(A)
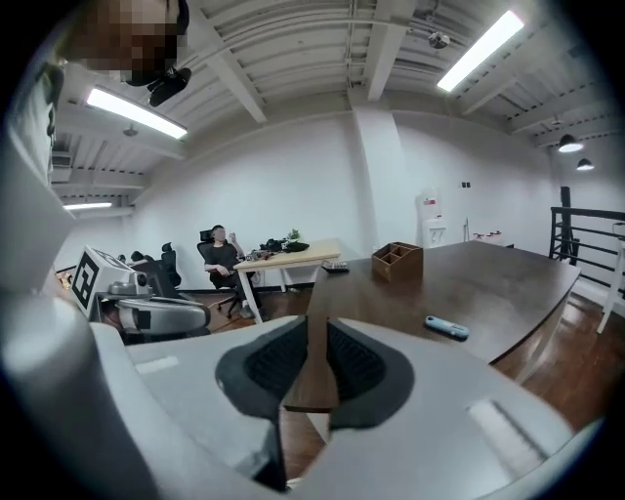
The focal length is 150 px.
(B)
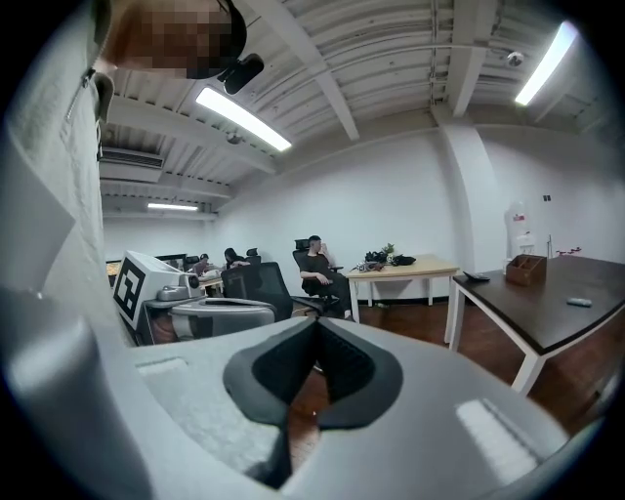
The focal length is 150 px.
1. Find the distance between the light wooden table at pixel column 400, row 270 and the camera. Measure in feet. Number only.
4
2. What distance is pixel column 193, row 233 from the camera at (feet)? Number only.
13
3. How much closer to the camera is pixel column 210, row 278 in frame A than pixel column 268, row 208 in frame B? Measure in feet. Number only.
4
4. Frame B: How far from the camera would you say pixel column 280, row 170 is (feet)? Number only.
9
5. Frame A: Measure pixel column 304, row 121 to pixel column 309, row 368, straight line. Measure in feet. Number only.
8
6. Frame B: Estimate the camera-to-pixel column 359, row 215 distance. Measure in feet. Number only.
7
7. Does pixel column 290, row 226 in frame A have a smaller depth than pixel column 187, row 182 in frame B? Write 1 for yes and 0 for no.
1
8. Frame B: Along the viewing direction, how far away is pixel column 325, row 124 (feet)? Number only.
6
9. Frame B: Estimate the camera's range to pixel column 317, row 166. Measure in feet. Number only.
8
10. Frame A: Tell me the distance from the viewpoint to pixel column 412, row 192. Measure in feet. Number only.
6
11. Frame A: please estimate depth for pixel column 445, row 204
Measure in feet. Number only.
6
